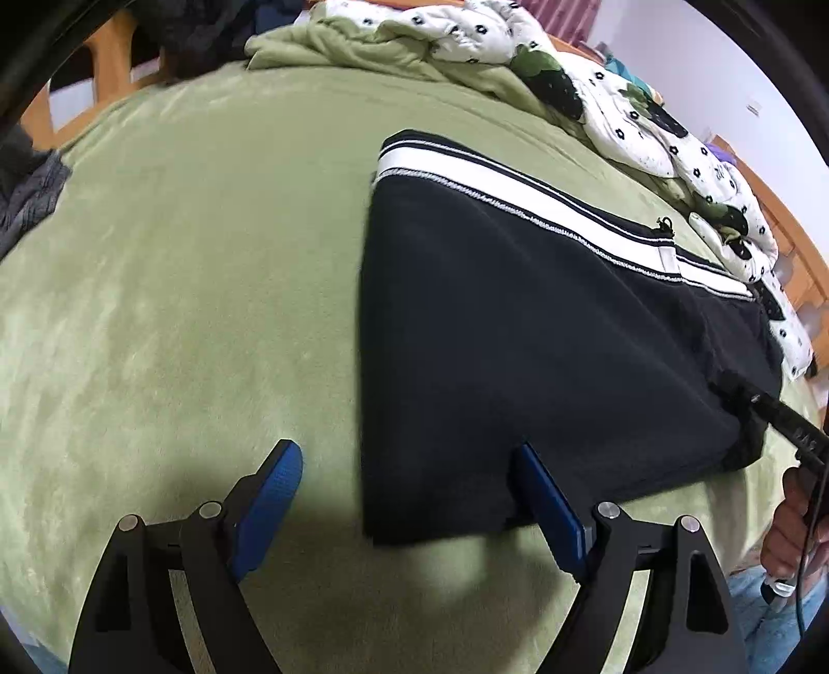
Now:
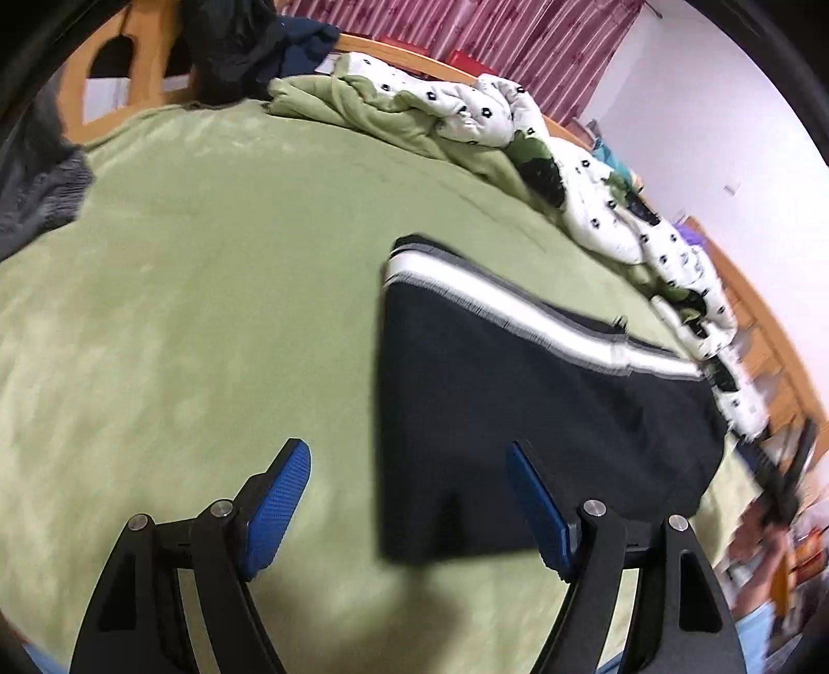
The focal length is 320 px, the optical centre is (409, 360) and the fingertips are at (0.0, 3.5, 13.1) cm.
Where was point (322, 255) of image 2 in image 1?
[302, 181]
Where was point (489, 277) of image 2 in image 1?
[504, 171]
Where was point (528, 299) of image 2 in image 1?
[555, 194]
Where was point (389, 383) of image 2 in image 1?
[375, 294]
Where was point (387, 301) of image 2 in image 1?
[373, 203]
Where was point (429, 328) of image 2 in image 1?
[427, 224]
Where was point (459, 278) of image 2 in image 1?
[466, 169]
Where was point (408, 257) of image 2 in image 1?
[399, 153]
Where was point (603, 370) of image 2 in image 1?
[653, 274]
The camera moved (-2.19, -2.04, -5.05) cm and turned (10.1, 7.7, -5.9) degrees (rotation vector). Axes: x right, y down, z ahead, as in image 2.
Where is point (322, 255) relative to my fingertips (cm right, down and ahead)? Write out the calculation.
In image 1: (302, 181)
Lens distortion: too large to triangulate
Estimated depth ≈ 25.9 cm
Right of the camera ≈ -7.5 cm
Down from the camera ≈ -9.0 cm
From the fingertips = (right, down, depth) - fingertips = (-7.5, -9.0, 25.9) - (0.0, 3.5, 13.1) = (-7.5, -12.5, 12.8) cm
Between the fingers? no
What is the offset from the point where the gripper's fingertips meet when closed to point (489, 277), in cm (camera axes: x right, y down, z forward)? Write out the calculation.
In image 1: (504, 171)
Lens distortion: too large to triangulate
Estimated depth ≈ 27.6 cm
Right of the camera ≈ 7.2 cm
Down from the camera ≈ -7.5 cm
From the fingertips = (right, down, depth) - fingertips = (7.2, -7.5, 27.6) - (0.0, 3.5, 13.1) = (7.2, -11.0, 14.5) cm
Between the fingers? no
